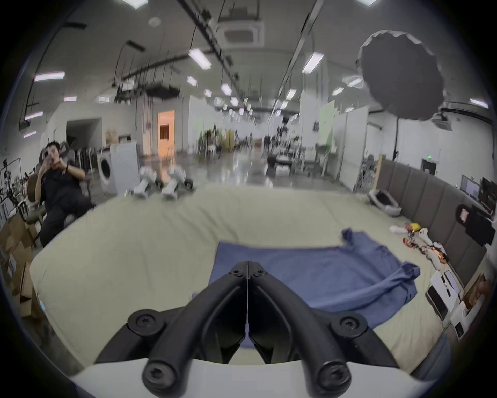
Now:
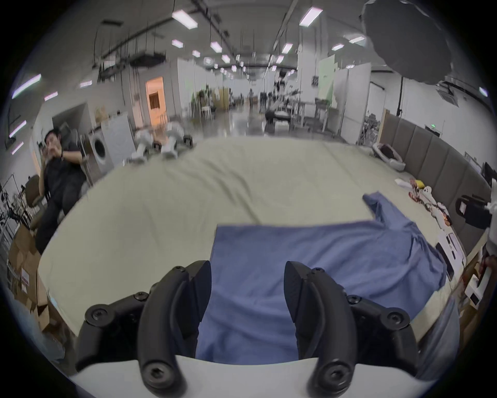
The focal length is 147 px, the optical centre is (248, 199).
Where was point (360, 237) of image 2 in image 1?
[350, 296]
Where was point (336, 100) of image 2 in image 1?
[336, 145]
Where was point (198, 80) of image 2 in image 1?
[207, 119]
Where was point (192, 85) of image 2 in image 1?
[201, 124]
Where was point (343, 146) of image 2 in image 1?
[339, 195]
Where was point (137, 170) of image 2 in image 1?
[137, 205]
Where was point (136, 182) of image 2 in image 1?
[133, 218]
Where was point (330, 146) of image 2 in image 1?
[326, 195]
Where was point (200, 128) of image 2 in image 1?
[204, 166]
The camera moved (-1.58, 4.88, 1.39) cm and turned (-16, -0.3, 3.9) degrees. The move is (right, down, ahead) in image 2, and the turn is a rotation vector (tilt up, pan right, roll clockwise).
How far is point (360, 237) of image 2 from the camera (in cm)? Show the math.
In image 1: (350, 296)
Lens distortion: too large to triangulate
Estimated depth ≈ 31.1 cm
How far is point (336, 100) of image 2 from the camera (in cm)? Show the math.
In image 1: (336, 145)
Lens distortion: too large to triangulate
Estimated depth ≈ 273.6 cm
